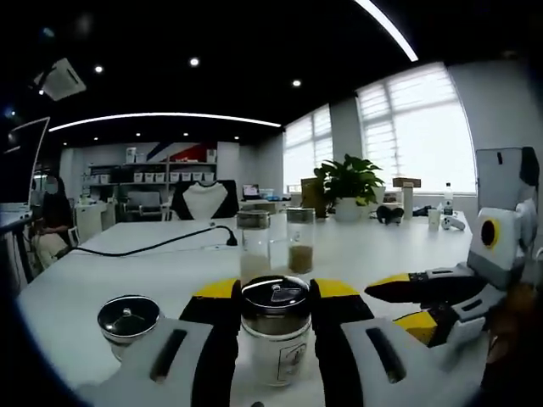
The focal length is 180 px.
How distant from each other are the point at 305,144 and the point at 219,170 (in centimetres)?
258.2

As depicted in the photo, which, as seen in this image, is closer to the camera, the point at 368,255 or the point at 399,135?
the point at 368,255

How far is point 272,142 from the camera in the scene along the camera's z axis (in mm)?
4883

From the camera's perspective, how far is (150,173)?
3.949 metres

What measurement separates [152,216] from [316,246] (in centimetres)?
406.0

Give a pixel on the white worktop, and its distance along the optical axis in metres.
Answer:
[153, 271], 0.270 metres

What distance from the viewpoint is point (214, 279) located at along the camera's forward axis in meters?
0.281

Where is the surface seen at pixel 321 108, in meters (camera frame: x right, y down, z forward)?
(0.902, -1.898, 3.218)

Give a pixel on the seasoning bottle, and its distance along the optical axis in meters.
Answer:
(276, 335), 0.080 meters

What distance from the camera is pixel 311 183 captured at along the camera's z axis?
110.1 centimetres

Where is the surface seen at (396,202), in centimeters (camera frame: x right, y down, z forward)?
(124.0, 0.5, 155.0)

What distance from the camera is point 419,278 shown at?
121 millimetres

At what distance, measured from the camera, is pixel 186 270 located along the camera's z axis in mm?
305

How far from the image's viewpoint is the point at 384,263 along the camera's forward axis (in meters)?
0.322

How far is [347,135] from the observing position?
2.674m

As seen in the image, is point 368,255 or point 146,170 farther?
point 146,170

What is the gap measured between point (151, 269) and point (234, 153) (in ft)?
17.283

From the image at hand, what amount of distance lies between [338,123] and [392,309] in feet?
10.524

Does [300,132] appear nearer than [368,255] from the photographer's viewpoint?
No

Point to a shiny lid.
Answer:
[127,320]
